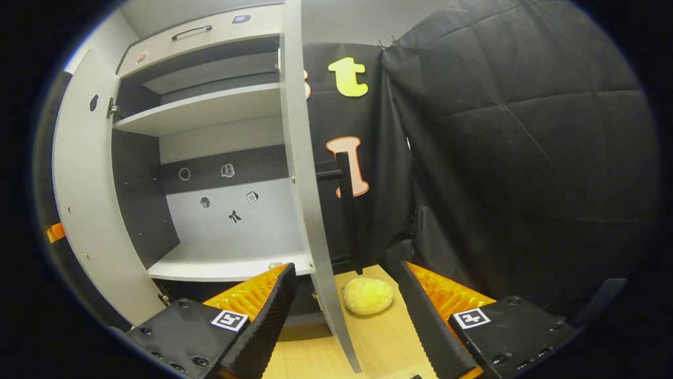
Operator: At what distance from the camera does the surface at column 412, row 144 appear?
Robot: 1011 mm.
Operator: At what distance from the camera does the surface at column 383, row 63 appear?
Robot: 1024 mm.
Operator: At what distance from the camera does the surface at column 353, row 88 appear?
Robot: 972 mm.
